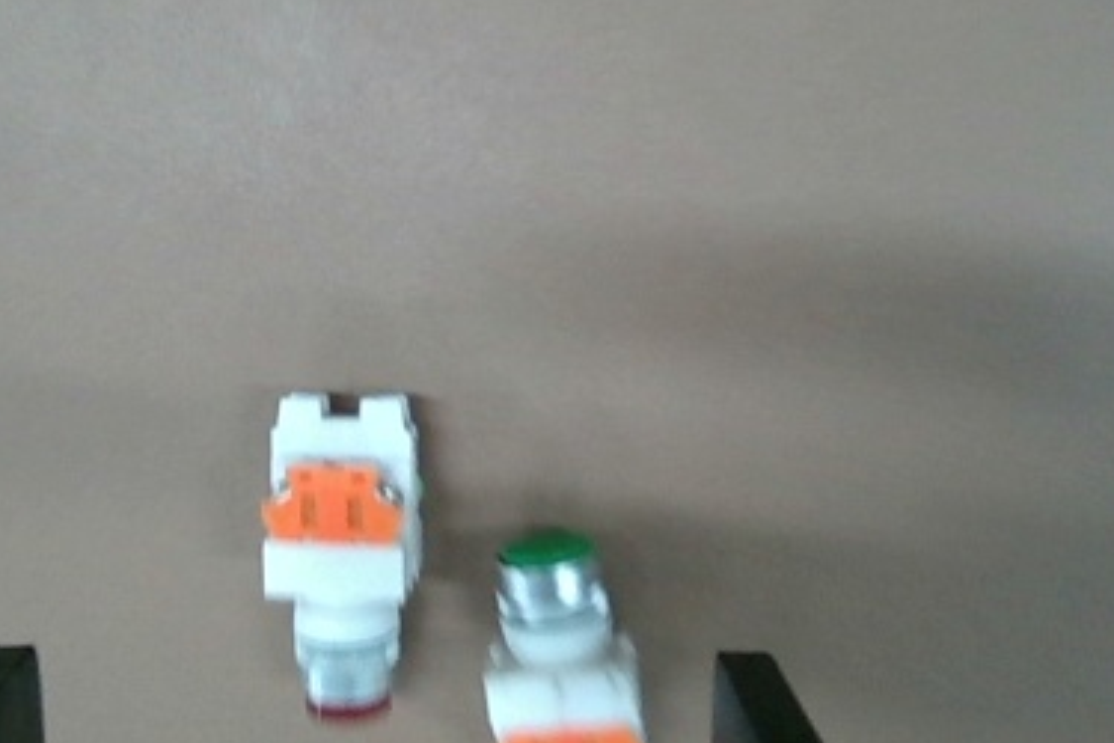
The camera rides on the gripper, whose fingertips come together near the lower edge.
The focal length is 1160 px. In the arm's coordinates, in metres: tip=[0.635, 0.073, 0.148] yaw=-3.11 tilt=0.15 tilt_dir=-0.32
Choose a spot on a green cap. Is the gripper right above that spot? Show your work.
Green cap: pixel (548, 548)
Where the gripper would land: (489, 488)
Gap right in the image: about 0.017 m
Gap up in the image: about -0.013 m
Image right, in the arm's axes = (cos(yaw), sin(yaw)) = (cos(-3.11), sin(-3.11)) = (-1.000, -0.032)
Image up, in the arm's axes = (-sin(yaw), cos(yaw)) = (0.032, -1.000)
Move = gap right * image right + gap up * image up = 0.017 * (-1.000, -0.032) + (-0.013) * (0.032, -1.000) = (-0.017, 0.012) m
Target = tip + move = (0.635, 0.073) + (-0.017, 0.012) = (0.618, 0.085) m
Distance to move = sqrt((-0.017)^2 + 0.012^2) = 0.021 m
Lined up (within 0.02 m)? 0.021 >= 0.02, so no
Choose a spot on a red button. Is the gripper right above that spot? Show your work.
Red button: pixel (343, 551)
Where the gripper would land: (489, 488)
Gap right in the image: about -0.033 m
Gap up in the image: about -0.010 m
Image right, in the arm's axes = (cos(yaw), sin(yaw)) = (cos(-3.11), sin(-3.11)) = (-1.000, -0.032)
Image up, in the arm's axes = (-sin(yaw), cos(yaw)) = (0.032, -1.000)
Move = gap right * image right + gap up * image up = -0.033 * (-1.000, -0.032) + (-0.010) * (0.032, -1.000) = (0.033, 0.011) m
Target = tip + move = (0.635, 0.073) + (0.033, 0.011) = (0.668, 0.084) m
Distance to move = sqrt(0.033^2 + 0.011^2) = 0.035 m
Lined up (within 0.02 m)? 0.035 >= 0.02, so no
